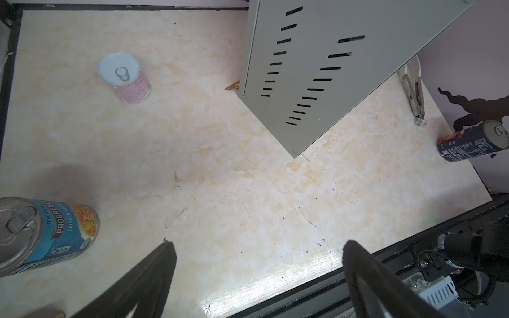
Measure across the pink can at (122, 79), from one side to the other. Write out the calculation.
Actual span ≈ 6.9 cm
Opposite edges: (112, 88), (140, 65)
Span in pixels = √((140 − 112)² + (88 − 65)²) = 36 px
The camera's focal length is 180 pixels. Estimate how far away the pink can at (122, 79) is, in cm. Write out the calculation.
Depth = focal length × actual span / span in pixels = 180 × 6.9 / 36 = 34.5 cm
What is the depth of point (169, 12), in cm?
50.1
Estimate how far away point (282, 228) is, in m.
0.37
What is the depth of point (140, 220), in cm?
33.1
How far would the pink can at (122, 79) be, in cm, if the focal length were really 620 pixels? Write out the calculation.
Depth = focal length × actual span / span in pixels = 620 × 6.9 / 36 = 118.8 cm
